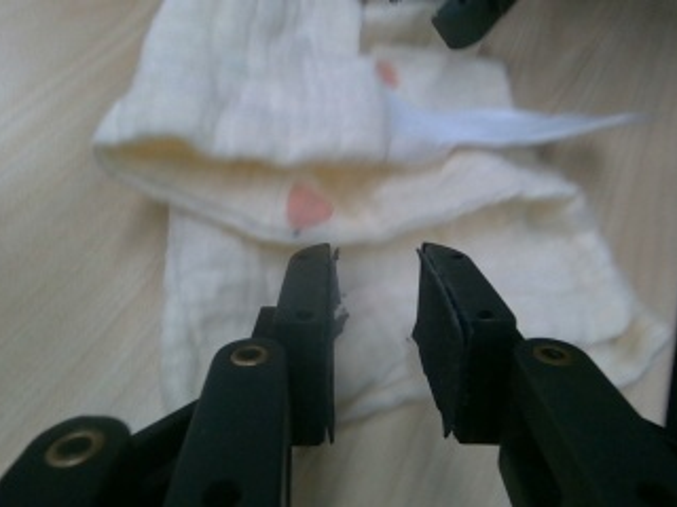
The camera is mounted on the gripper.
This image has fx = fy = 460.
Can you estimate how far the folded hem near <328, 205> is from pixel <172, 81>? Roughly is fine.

Roughly 7 centimetres.

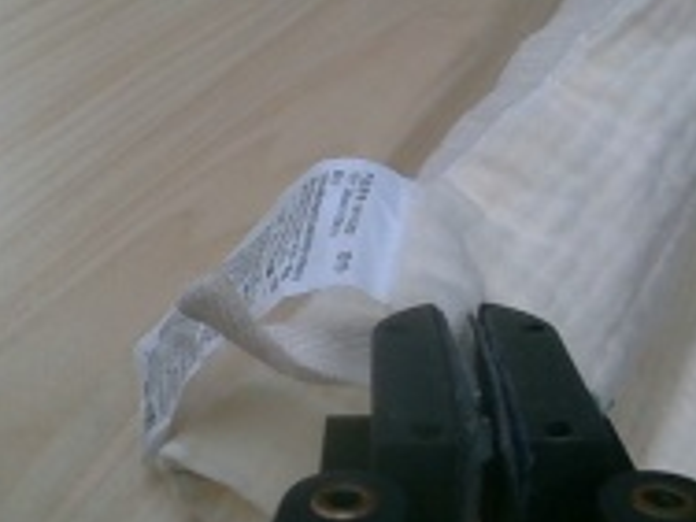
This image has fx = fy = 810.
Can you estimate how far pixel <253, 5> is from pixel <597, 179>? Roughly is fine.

Roughly 19 centimetres.

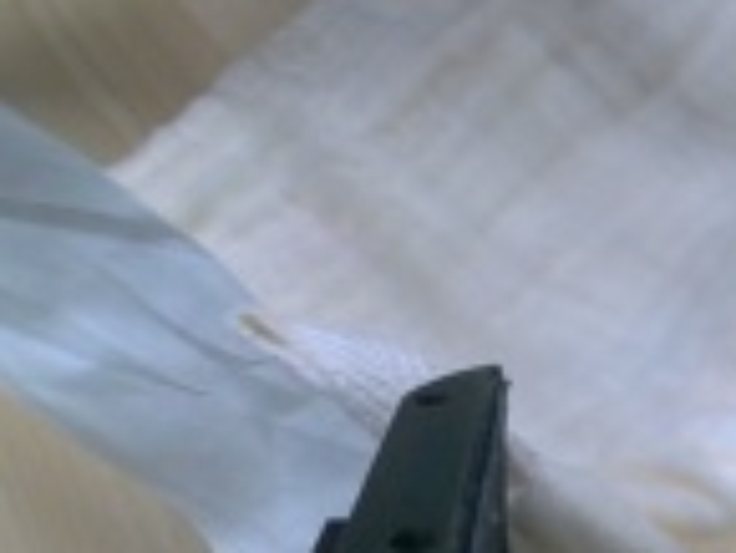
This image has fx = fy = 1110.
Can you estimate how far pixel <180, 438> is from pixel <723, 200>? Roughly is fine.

Roughly 8 centimetres.

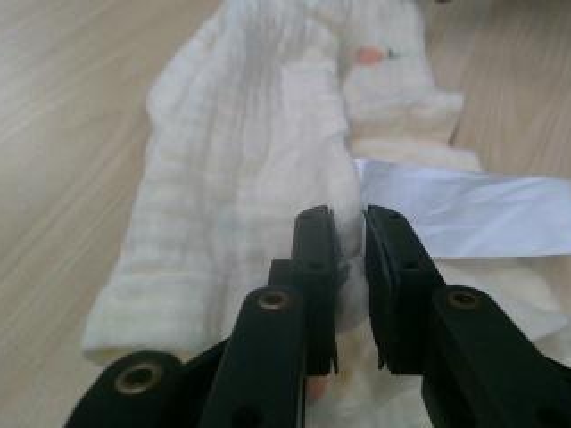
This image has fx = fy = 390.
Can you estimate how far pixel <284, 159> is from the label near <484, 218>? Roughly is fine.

Roughly 8 centimetres.

